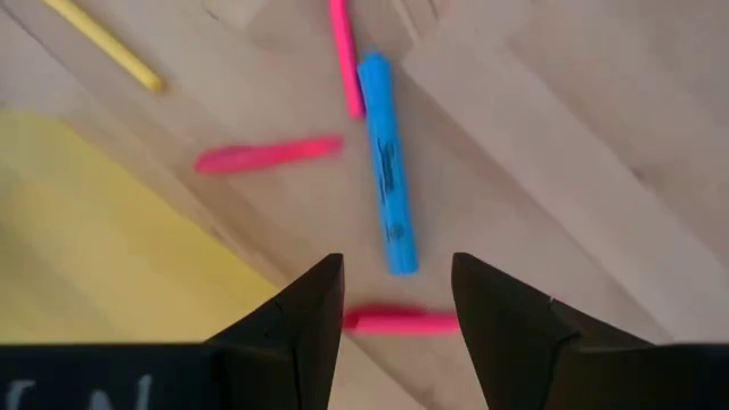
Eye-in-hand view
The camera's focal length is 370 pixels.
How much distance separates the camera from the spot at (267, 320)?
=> 6.6 centimetres
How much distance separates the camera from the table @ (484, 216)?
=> 21.3 centimetres
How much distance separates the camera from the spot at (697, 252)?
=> 20.3 centimetres
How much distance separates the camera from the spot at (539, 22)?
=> 19.4 centimetres
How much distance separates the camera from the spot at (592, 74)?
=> 19.5 centimetres
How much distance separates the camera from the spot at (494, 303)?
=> 7.8 centimetres
